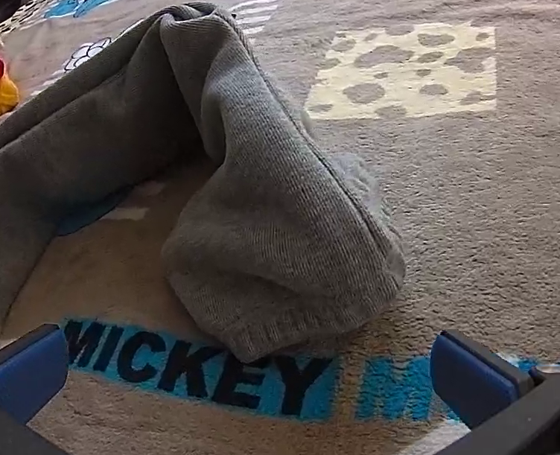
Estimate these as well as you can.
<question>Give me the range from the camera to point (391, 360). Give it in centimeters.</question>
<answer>About 24.2 centimeters.</answer>
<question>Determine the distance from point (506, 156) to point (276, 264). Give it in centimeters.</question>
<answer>~16.5 centimeters</answer>
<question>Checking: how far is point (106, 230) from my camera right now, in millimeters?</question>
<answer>Close to 368 millimeters.</answer>
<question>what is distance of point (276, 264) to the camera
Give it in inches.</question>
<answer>I'd estimate 9.2 inches.</answer>
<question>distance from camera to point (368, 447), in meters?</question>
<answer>Roughly 0.218 meters from the viewpoint.</answer>
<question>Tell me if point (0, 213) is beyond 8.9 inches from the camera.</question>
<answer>yes</answer>
